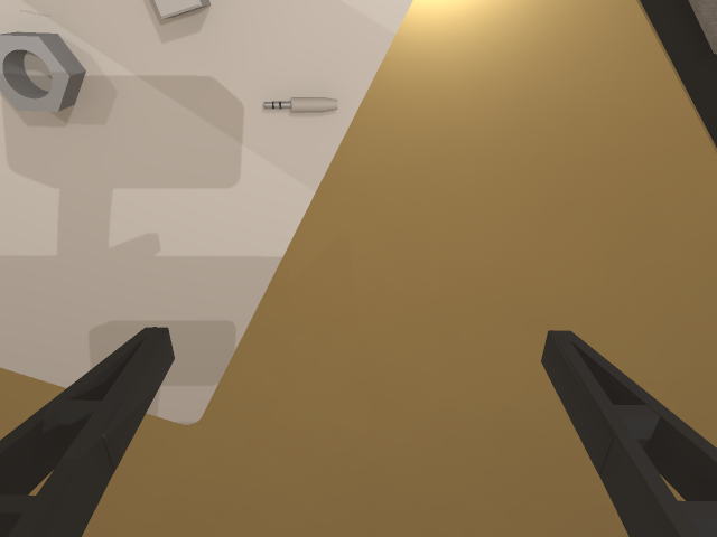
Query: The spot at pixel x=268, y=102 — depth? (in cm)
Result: Maybe 24.3 cm.
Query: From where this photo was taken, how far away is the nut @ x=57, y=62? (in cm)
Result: The depth is 21.9 cm.
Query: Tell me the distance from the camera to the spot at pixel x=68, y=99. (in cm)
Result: It's 23.4 cm away.
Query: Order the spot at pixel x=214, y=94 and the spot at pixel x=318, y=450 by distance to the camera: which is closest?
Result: The spot at pixel x=214, y=94 is in front.
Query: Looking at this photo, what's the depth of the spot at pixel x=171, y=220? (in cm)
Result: About 27.7 cm.
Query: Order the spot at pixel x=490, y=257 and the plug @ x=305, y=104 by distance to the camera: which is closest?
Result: The plug @ x=305, y=104 is in front.
